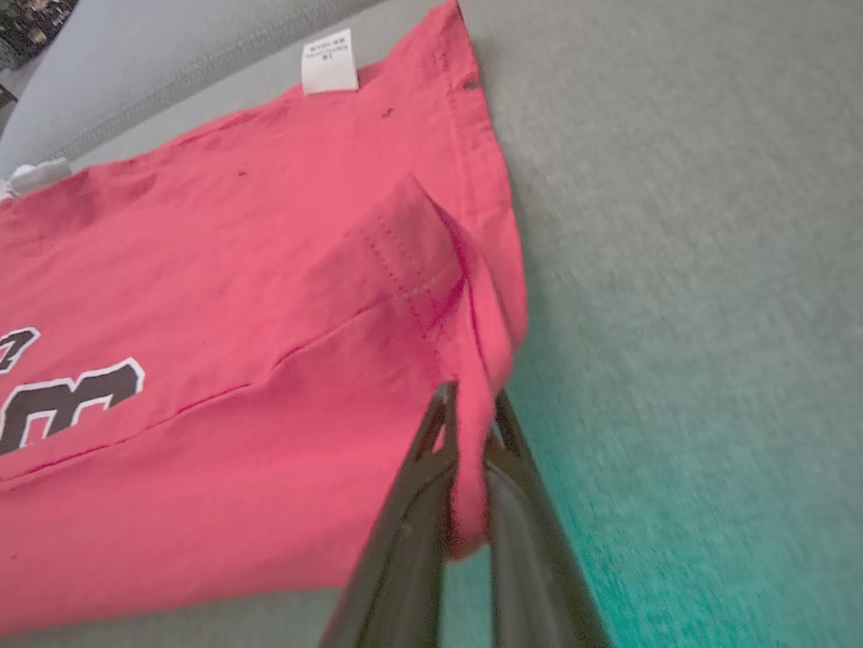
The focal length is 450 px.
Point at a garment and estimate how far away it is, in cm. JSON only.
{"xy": [168, 370], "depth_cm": 15.8}
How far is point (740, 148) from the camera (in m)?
0.14
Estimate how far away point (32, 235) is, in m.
0.23
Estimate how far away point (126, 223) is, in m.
0.22
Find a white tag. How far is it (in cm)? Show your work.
Pixel: (329, 54)
Opposite edges: (302, 66), (353, 58)
Span in the image = √((353 - 302)² + (66 - 58)²) = 52 px
Actual span ≈ 2.7 cm
Distance from the camera = focal length · actual span / span in the image = 450 · 2.7 / 52 = 23.4 cm
